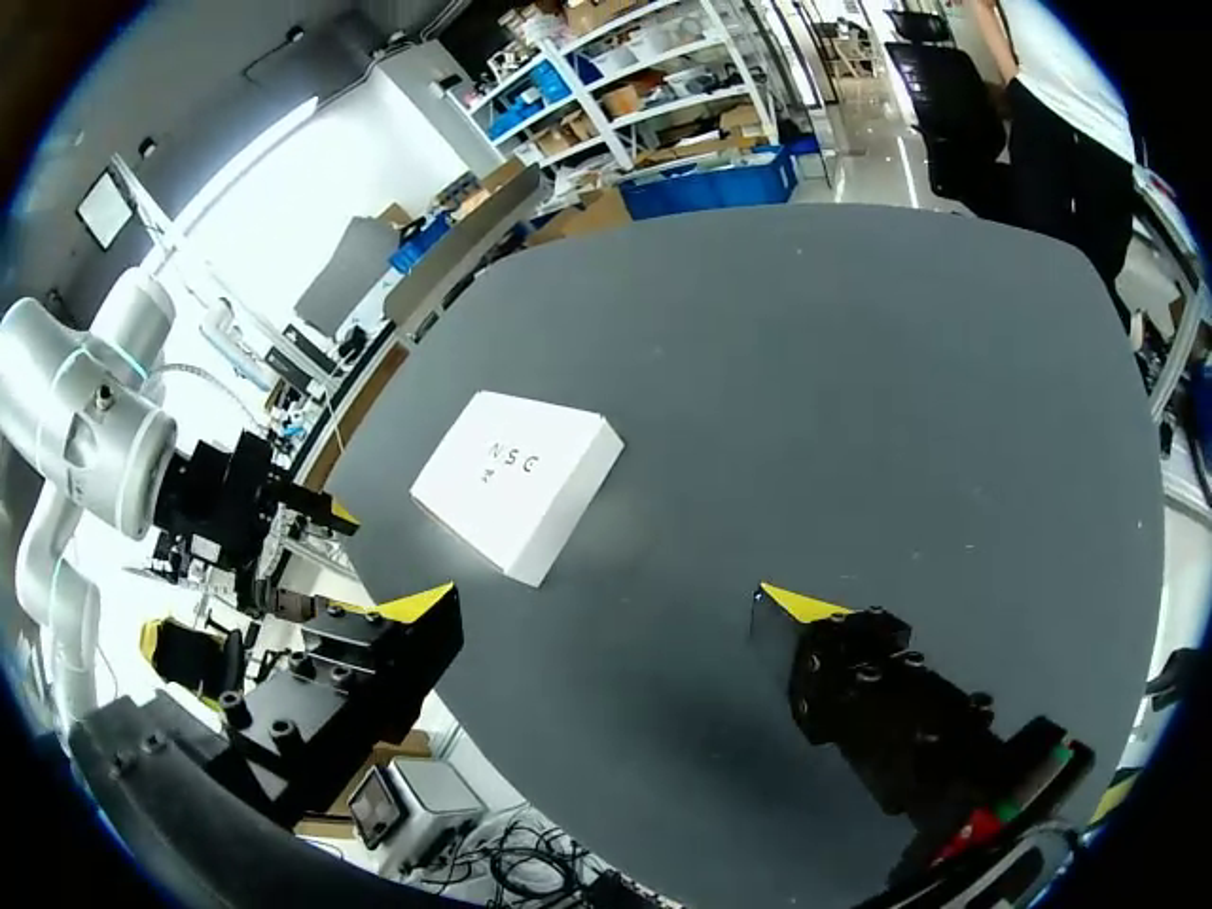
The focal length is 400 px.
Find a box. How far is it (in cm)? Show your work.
Position in the image: (517, 478)
Edge pixels: (470, 544), (555, 406)
Size in pixels = √((555 - 470)² + (544 - 406)²) = 162 px
True size ≈ 13.9 cm
Depth = focal length × true size / size in pixels = 400 × 13.9 / 162 = 34.3 cm
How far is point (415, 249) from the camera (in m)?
1.86
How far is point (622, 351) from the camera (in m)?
0.41
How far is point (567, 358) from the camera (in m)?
0.46
